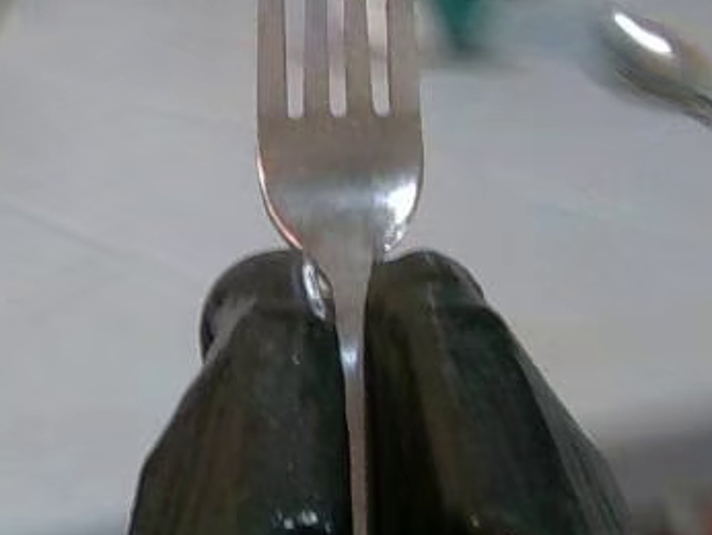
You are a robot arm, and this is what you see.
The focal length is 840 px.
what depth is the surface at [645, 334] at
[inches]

10.5

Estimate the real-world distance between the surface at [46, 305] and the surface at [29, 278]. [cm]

2.4

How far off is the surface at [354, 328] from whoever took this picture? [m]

0.103

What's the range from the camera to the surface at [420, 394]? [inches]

2.7

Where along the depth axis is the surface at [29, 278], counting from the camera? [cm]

31.4

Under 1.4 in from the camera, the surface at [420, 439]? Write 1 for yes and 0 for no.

0

